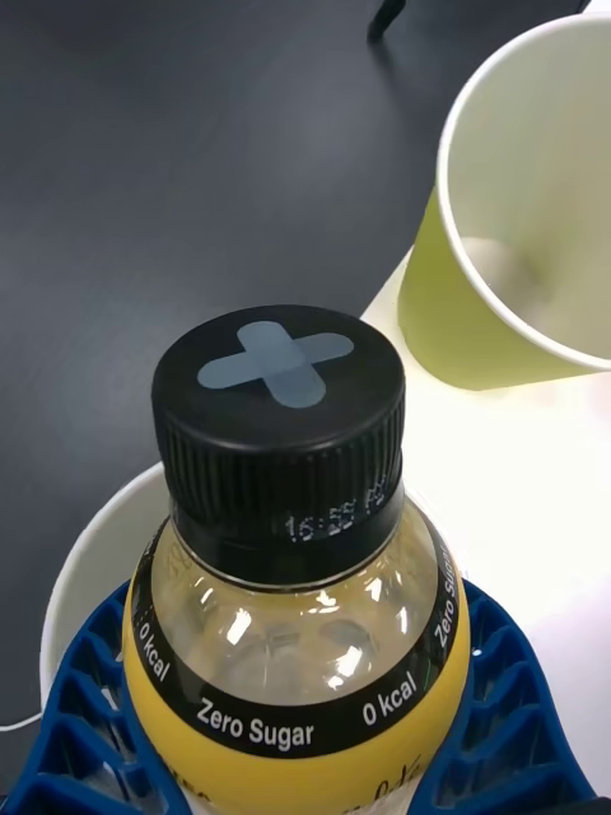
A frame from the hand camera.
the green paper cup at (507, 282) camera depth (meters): 0.489
